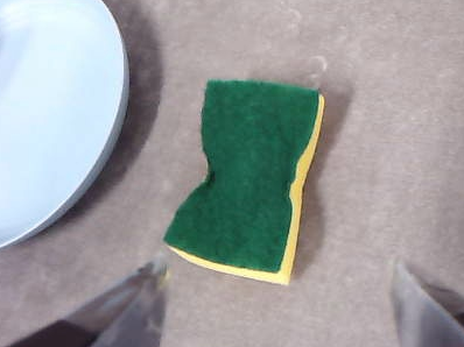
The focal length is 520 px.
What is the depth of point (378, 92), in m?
0.303
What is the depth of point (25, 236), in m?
0.319
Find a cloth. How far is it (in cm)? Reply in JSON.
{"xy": [246, 177], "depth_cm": 27.6}
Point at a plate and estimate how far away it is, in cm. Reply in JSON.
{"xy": [14, 112], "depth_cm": 37.3}
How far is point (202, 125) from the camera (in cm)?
29.6
